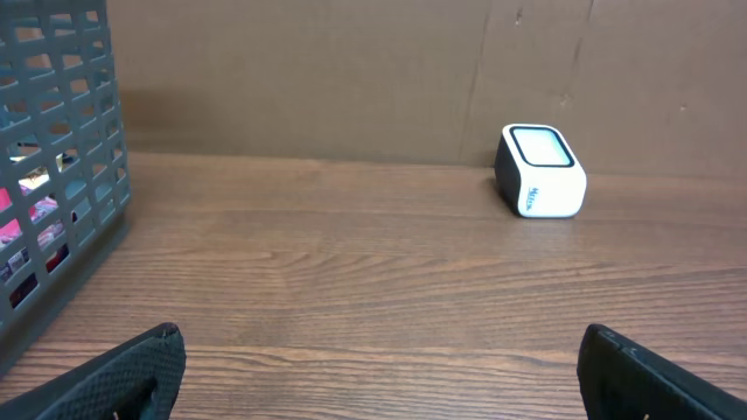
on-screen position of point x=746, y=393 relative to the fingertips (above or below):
Below.
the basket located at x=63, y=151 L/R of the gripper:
Left.
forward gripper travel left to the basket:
20 cm.
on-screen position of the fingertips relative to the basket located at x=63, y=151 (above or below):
Below.
